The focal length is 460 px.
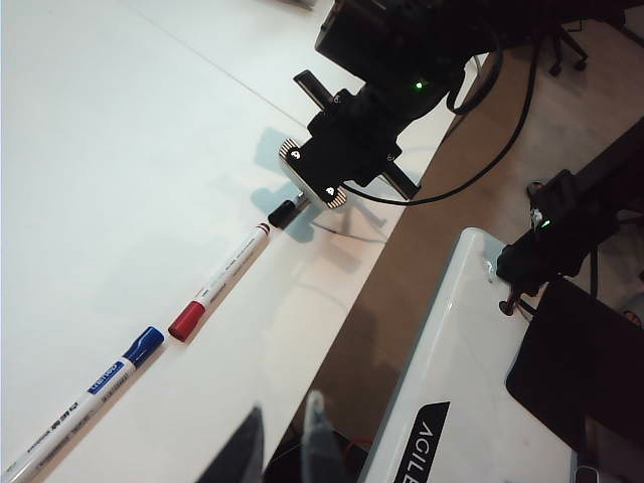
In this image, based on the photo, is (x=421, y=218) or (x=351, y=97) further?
(x=421, y=218)

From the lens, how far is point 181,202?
459mm

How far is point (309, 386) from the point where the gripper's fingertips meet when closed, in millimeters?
323

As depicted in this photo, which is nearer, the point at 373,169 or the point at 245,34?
the point at 373,169

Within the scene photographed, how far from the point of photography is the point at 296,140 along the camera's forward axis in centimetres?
57.6

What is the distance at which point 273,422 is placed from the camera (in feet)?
1.232

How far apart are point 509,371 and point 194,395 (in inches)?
13.18

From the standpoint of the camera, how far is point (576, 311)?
0.587 m

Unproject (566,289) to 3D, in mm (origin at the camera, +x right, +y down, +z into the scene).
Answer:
(310, 61, 605)

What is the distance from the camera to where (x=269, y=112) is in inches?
23.06

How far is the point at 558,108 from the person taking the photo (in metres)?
2.651

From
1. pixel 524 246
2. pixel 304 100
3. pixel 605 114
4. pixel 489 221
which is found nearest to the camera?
pixel 524 246

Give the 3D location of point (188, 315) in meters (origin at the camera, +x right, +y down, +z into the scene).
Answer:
(-0.119, 0.061, 0.384)

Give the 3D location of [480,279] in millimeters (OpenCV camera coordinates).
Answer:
(185, 45, 564)

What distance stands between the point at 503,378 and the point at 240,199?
1.124 ft

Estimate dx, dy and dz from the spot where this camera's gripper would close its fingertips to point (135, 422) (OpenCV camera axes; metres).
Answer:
(-0.135, 0.094, 0.243)

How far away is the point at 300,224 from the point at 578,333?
369 mm

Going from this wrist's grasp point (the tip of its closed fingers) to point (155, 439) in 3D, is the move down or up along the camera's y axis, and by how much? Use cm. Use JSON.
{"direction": "down", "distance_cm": 10.6}

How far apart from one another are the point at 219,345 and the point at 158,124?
0.263 meters

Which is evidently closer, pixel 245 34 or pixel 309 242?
pixel 309 242

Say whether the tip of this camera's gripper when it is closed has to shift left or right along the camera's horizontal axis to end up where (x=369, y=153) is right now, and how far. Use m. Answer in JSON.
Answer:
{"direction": "right", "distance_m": 0.047}

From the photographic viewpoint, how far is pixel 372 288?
145.3 cm

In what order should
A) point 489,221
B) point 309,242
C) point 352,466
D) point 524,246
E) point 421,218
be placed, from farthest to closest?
point 489,221 > point 421,218 > point 352,466 > point 524,246 > point 309,242

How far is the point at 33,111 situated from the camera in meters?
0.452

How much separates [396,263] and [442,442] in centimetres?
113.3

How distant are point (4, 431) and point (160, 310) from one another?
13.2 cm

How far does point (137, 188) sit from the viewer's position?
17.67 inches
